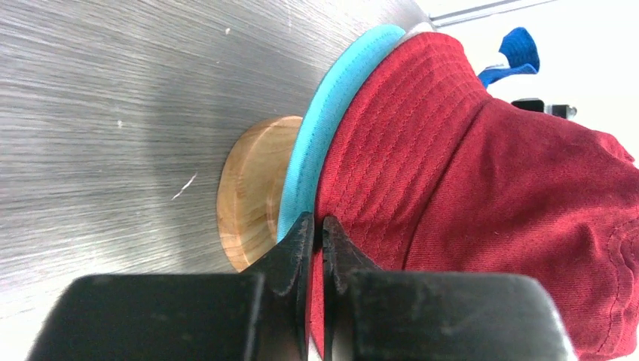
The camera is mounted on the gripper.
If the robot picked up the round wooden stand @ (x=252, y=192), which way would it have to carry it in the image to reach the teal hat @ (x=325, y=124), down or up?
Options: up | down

up

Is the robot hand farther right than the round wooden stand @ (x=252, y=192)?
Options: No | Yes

Yes

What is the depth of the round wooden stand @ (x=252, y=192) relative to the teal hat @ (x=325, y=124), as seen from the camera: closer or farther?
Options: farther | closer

farther

